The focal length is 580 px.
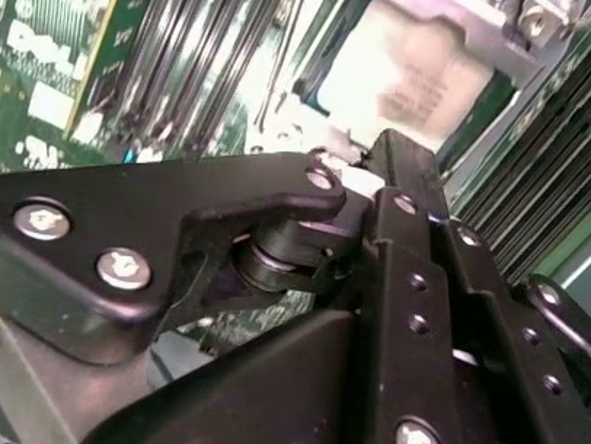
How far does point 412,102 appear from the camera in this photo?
0.176m

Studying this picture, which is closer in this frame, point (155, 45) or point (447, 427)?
point (447, 427)

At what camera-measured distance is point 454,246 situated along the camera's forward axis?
0.395ft

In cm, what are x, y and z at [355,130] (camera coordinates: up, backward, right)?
(2.9, -18.4, 2.0)

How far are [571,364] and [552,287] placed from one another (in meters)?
0.022

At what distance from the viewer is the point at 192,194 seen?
9.7cm

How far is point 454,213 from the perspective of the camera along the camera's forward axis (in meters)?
0.203

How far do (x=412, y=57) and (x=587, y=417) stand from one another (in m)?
0.117

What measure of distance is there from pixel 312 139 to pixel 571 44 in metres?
0.086

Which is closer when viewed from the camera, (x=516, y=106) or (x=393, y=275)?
(x=393, y=275)

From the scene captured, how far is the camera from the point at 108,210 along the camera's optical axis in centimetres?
8.4

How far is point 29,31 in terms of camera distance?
0.187m

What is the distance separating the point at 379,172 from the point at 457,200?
63 millimetres

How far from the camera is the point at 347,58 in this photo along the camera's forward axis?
0.171 m

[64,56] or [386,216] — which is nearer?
[386,216]

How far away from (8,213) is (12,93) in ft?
0.469

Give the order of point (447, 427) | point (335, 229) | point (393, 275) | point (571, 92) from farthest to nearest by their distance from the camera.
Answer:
point (571, 92) → point (335, 229) → point (393, 275) → point (447, 427)

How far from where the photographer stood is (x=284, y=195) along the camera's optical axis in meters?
0.107

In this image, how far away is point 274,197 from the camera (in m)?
0.106

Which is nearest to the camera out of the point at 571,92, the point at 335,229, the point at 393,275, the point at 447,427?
the point at 447,427

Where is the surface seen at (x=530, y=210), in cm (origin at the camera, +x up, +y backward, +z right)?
(0.4, -19.8, 8.4)

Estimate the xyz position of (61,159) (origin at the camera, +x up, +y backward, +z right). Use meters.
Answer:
(0.022, -0.212, -0.082)

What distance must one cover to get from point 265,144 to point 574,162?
105 mm
